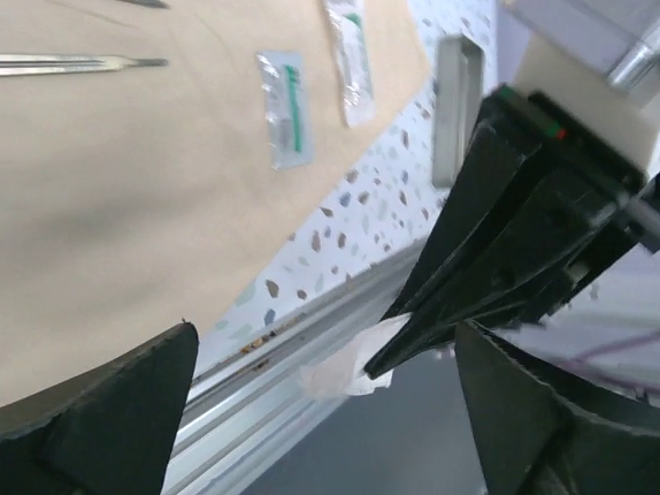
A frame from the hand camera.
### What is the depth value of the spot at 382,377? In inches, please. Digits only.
8.0

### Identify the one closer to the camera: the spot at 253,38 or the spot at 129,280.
spot at 129,280

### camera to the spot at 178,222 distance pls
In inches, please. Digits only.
12.5

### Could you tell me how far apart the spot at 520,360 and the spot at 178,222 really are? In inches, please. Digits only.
10.4

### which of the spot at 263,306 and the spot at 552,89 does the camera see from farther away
spot at 263,306

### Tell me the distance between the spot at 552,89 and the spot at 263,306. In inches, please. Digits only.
11.6

